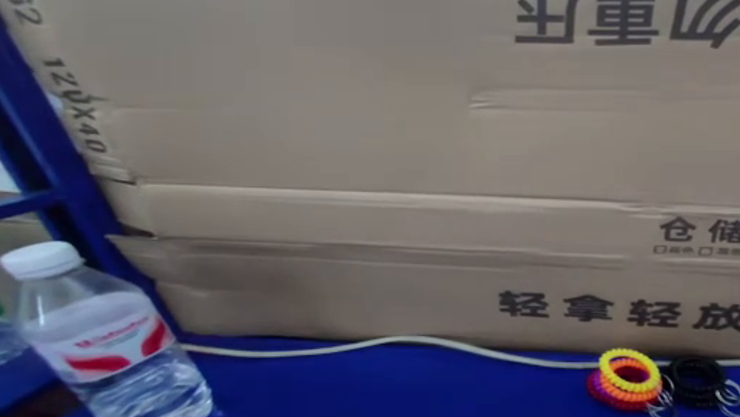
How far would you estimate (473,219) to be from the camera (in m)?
0.364

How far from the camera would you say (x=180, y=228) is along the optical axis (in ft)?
1.635

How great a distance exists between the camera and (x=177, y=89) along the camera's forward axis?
42.1cm

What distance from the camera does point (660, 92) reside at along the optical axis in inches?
9.70

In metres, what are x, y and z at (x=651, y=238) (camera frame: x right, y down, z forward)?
(0.209, 0.032, 0.303)

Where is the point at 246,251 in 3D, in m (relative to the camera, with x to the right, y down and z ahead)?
(-0.096, 0.051, 0.486)

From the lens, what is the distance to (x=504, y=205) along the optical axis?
1.115 ft

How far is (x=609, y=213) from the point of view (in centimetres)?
30.5

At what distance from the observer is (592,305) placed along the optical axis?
0.380m

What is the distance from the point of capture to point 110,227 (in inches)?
22.06

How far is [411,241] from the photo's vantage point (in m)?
0.407

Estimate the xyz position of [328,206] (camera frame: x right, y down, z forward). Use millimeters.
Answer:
(-26, -3, 407)
